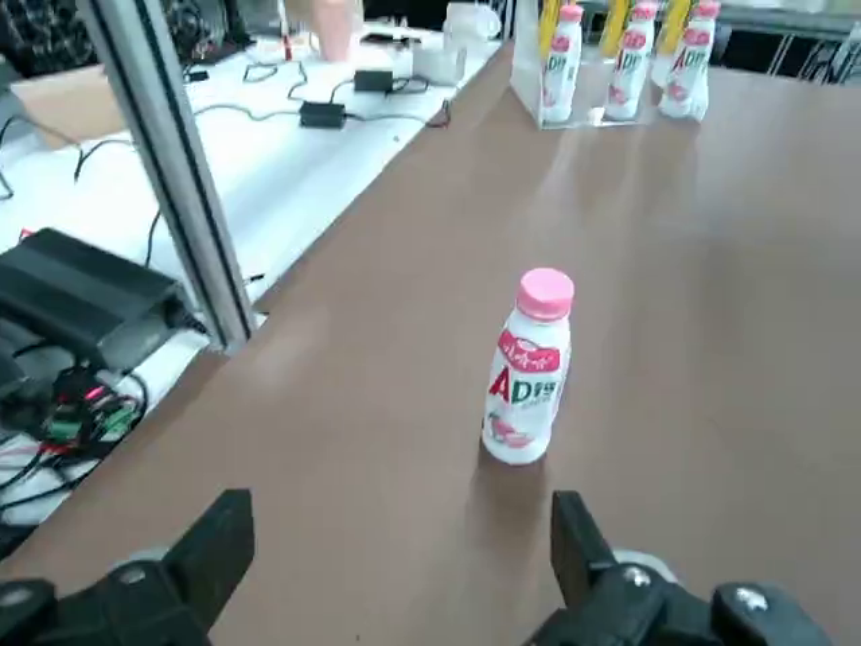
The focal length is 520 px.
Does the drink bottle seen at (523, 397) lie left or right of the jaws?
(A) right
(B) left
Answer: A
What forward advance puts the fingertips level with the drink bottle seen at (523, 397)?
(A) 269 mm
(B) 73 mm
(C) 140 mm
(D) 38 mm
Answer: A
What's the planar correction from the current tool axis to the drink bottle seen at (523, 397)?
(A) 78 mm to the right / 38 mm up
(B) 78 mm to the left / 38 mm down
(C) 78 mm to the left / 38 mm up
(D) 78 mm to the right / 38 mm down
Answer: D
